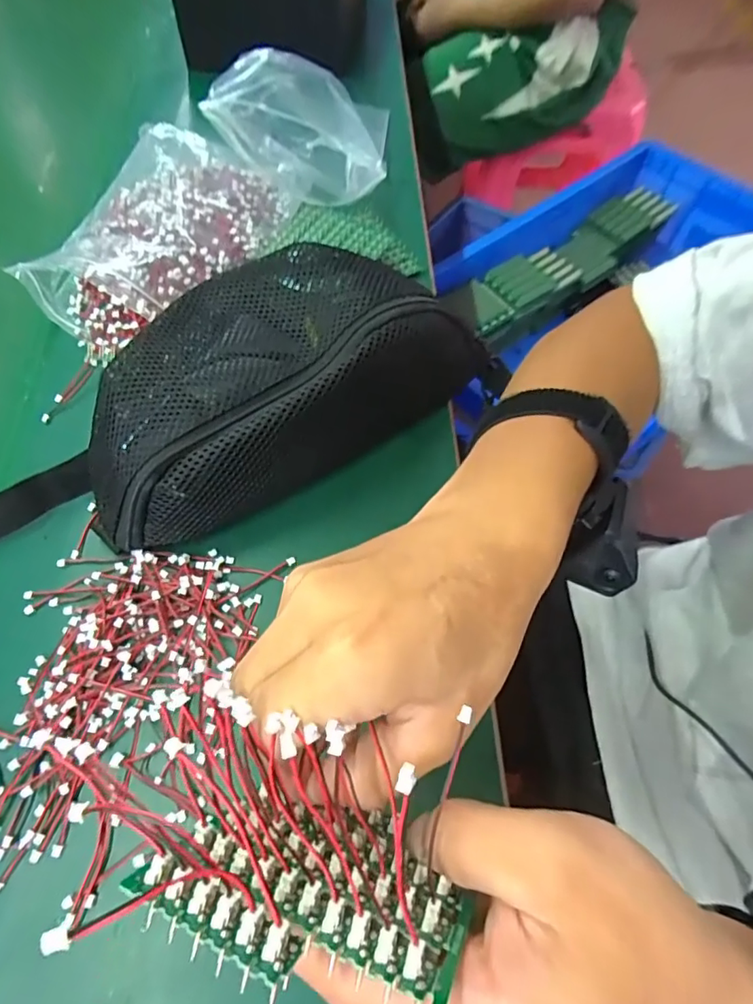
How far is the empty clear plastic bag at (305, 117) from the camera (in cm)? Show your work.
Opposite edges: (220, 74), (380, 183)
Physical size: about 15.8 cm
Apparent size = sqrt((380 - 220)^2 + (183 - 74)^2) = 194 px
Focal length: about 520 px
Depth = focal length * physical size / apparent size = 520 * 15.8 / 194 = 42.4 cm
